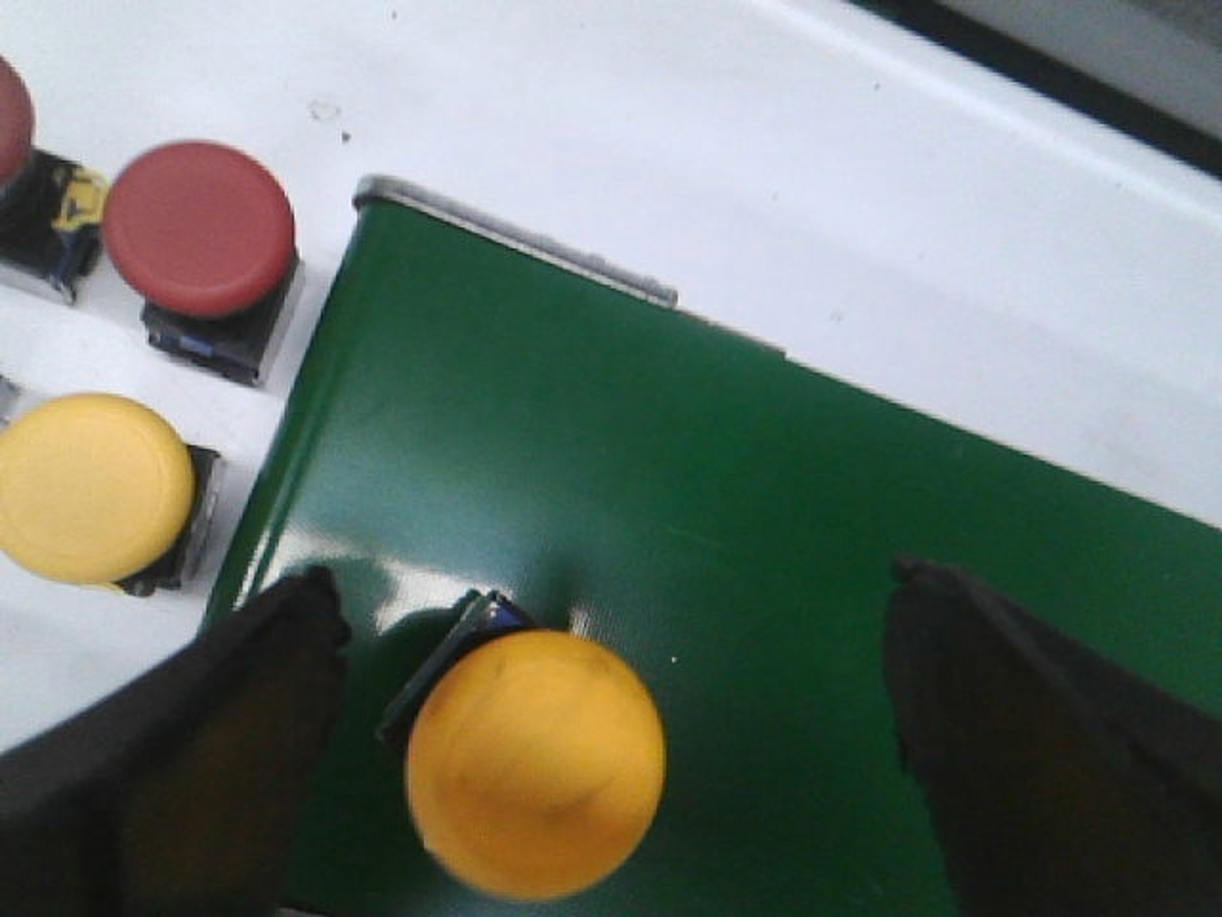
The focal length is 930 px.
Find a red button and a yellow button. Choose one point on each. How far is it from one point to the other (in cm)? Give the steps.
Red button: at (197, 220), depth ≈ 20.1 cm
Yellow button: at (96, 472), depth ≈ 18.7 cm
Gap across the image ≈ 5.5 cm
Depth gap = 20.1 - 18.7 = 1.4 cm
Total distance = √(gap across the image² + depth gap²) = √(5.5² + 1.4²) = 5.7 cm
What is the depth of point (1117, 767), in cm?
7.3
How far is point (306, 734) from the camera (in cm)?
10.8
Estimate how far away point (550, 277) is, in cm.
22.7
